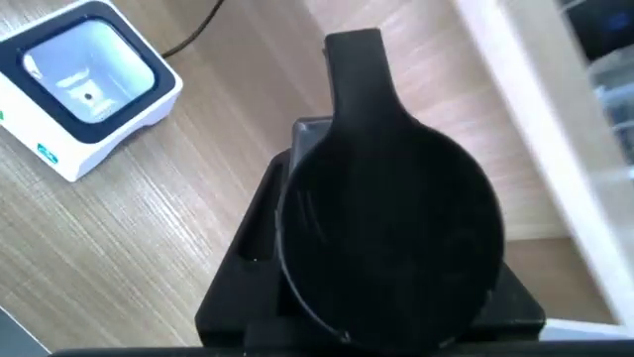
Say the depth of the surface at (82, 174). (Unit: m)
Looks like 0.256 m.
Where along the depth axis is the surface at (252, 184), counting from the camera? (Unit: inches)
I'd say 14.0 in.
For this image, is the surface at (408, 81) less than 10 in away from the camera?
No
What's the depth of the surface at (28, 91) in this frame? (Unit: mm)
Around 213 mm.
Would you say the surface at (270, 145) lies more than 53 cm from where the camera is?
No
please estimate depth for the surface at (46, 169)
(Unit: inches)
Around 9.8 in.
